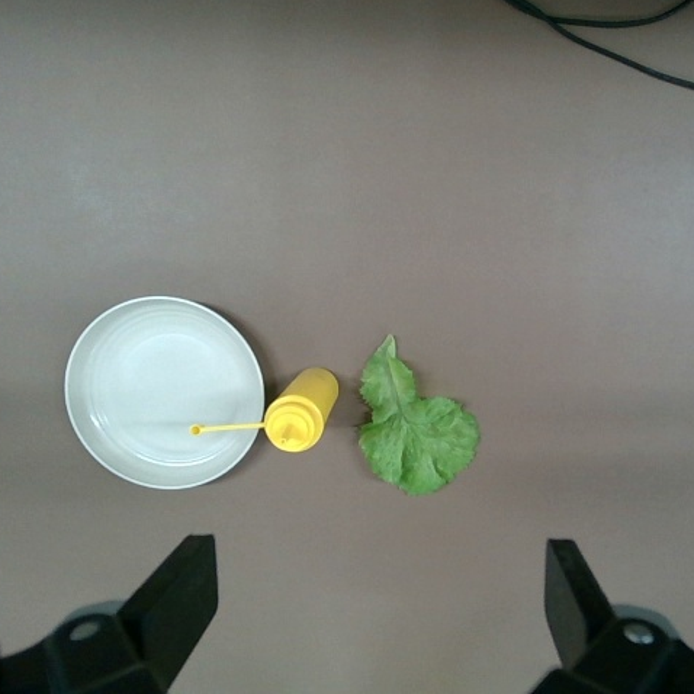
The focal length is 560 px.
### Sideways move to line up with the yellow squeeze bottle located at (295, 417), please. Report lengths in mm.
My estimate is 87 millimeters to the left.

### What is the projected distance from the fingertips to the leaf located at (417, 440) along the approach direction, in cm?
Looks like 41.9 centimeters.

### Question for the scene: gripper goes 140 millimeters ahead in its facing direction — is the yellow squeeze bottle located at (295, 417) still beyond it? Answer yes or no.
Yes.

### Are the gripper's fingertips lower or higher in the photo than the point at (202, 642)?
The gripper's fingertips are higher in the photo.

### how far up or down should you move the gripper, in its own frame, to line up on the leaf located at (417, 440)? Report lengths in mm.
Move 86 millimeters down.

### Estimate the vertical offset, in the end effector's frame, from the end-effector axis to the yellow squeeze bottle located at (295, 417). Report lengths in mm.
It's 27 millimeters down in the gripper's frame.

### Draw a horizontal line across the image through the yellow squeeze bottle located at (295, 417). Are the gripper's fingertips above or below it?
In the image, the gripper's fingertips are below the yellow squeeze bottle located at (295, 417).

